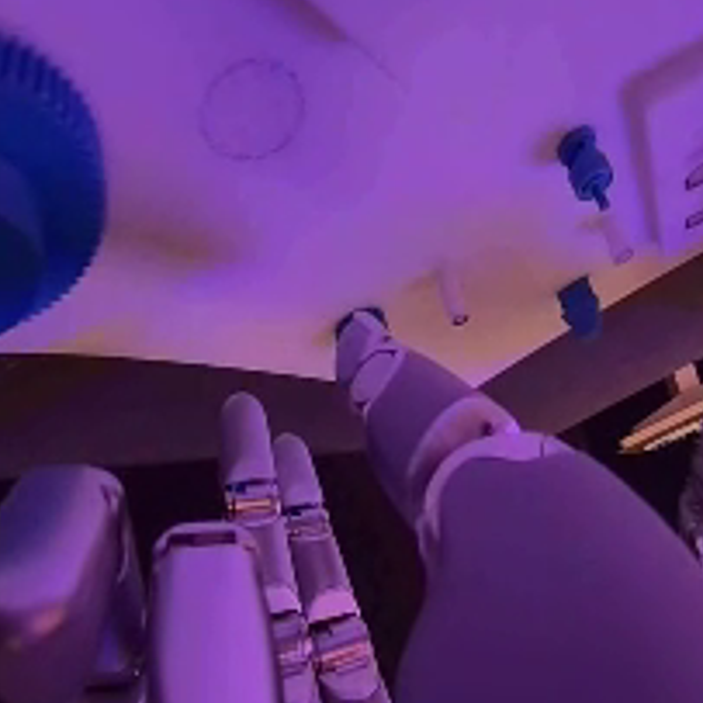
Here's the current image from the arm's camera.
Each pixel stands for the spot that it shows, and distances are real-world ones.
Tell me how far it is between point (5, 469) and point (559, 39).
The estimated distance from point (559, 39) to point (5, 469) is 24.0 centimeters.
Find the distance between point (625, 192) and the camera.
Along the camera's viewing axis, point (625, 192) is 17.2 centimeters out.
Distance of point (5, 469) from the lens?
Point (5, 469) sits 18.2 centimeters from the camera.
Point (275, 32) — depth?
Seen from the camera, point (275, 32) lies at a depth of 9.0 centimeters.
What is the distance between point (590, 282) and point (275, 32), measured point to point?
distance from point (590, 282) to point (275, 32) is roughly 20.6 centimeters
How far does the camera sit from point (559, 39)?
Along the camera's viewing axis, point (559, 39) is 10.7 centimeters out.
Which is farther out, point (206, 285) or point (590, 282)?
When point (206, 285) and point (590, 282) are compared by camera distance, the farther is point (590, 282).
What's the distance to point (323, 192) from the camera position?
Seen from the camera, point (323, 192) lies at a depth of 13.3 centimeters.
